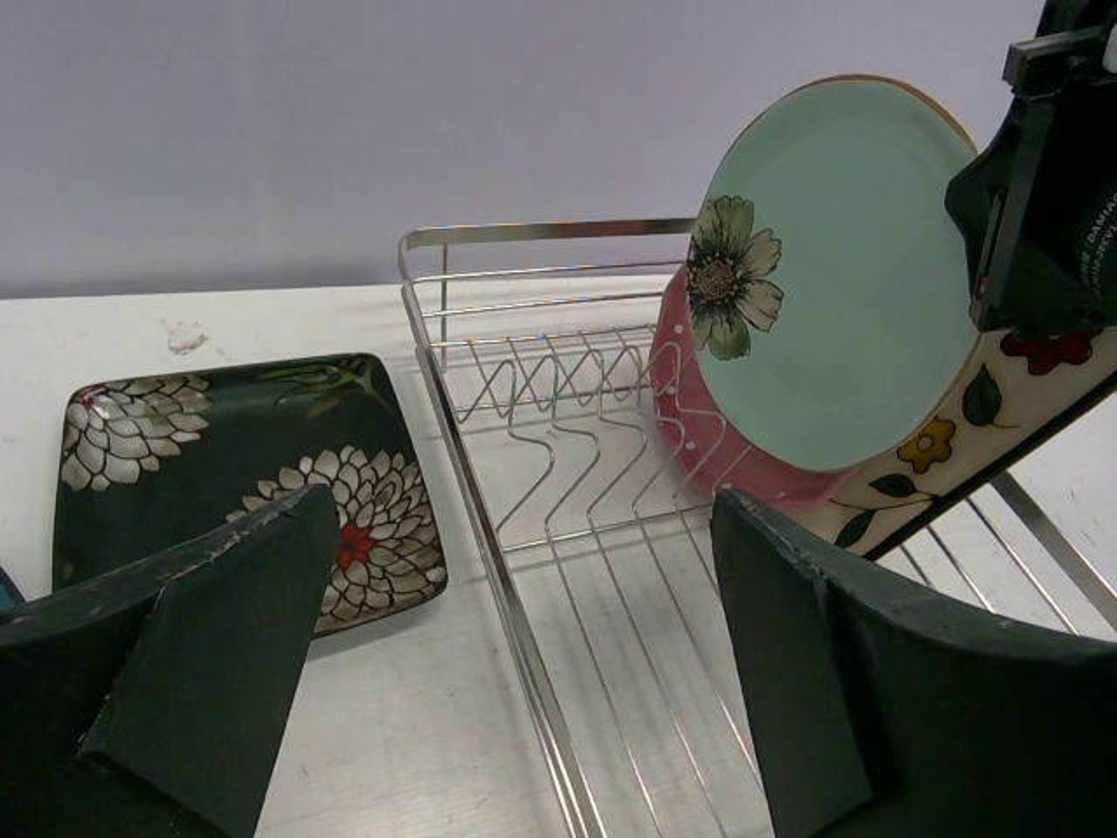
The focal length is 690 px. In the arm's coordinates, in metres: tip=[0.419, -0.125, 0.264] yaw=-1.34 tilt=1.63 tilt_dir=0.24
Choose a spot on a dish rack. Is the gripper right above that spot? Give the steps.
Dish rack: at (587, 519)
Spot straight below the gripper: (428, 803)
Error right in the image: about 0.083 m
Error up in the image: about 0.174 m
Image right, in the arm's axes = (cos(yaw), sin(yaw)) = (cos(-1.34), sin(-1.34)) = (0.229, -0.973)
Image up, in the arm's axes = (-sin(yaw), cos(yaw)) = (0.973, 0.229)
Move = error right * image right + error up * image up = 0.083 * (0.229, -0.973) + 0.174 * (0.973, 0.229) = (0.188, -0.041) m
New position = tip + move = (0.419, -0.125) + (0.188, -0.041) = (0.607, -0.166) m
Length of the move = sqrt(0.188^2 + (-0.041)^2) = 0.192 m
Lined up (within 0.02 m)? 0.192 >= 0.02, so no
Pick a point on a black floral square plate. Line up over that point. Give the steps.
Black floral square plate: at (168, 454)
Spot straight below the gripper: (428, 803)
Error right in the image: about -0.180 m
Error up in the image: about 0.175 m
Image right, in the arm's axes = (cos(yaw), sin(yaw)) = (cos(-1.34), sin(-1.34)) = (0.229, -0.973)
Image up, in the arm's axes = (-sin(yaw), cos(yaw)) = (0.973, 0.229)
Move = error right * image right + error up * image up = -0.180 * (0.229, -0.973) + 0.175 * (0.973, 0.229) = (0.129, 0.215) m
New position = tip + move = (0.419, -0.125) + (0.129, 0.215) = (0.548, 0.090) m
Length of the move = sqrt(0.129^2 + 0.215^2) = 0.251 m
Already lined up (within 0.02 m)? 0.251 >= 0.02, so no
